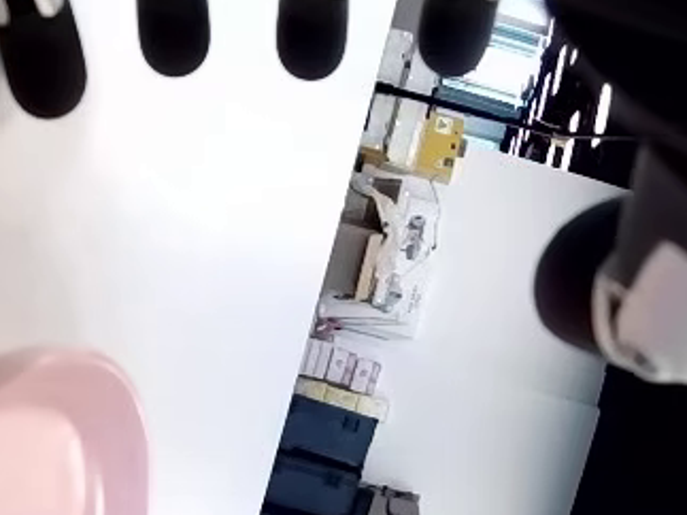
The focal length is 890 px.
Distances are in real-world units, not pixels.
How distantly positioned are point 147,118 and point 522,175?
4.37 meters

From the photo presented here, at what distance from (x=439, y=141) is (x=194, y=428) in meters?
3.75

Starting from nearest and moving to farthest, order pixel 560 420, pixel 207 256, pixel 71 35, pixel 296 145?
pixel 71 35
pixel 207 256
pixel 296 145
pixel 560 420

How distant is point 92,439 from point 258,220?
20.4cm

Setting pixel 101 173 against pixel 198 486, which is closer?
pixel 101 173

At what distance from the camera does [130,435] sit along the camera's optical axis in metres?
0.17

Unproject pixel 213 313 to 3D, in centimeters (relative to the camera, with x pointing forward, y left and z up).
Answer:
(31.9, 4.7, -2.0)

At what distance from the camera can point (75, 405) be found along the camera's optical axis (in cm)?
14.5

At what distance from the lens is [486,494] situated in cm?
442.7

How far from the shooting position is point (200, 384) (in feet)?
1.07

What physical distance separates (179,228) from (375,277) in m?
3.95

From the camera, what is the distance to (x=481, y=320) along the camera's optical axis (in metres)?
4.45

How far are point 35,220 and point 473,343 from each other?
4.38 m

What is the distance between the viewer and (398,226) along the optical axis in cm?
419.8

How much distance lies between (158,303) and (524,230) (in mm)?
4300

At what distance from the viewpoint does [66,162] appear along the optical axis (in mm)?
158

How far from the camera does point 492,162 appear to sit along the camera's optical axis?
14.683 feet

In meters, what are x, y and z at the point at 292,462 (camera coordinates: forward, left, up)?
(4.339, 0.251, -1.018)

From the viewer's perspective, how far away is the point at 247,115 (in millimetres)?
297

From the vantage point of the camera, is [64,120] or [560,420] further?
[560,420]

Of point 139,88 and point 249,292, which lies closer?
point 139,88

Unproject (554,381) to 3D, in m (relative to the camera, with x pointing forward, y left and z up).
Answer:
(4.393, -1.076, -0.615)

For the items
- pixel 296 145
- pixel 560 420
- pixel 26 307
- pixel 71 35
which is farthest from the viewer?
pixel 560 420
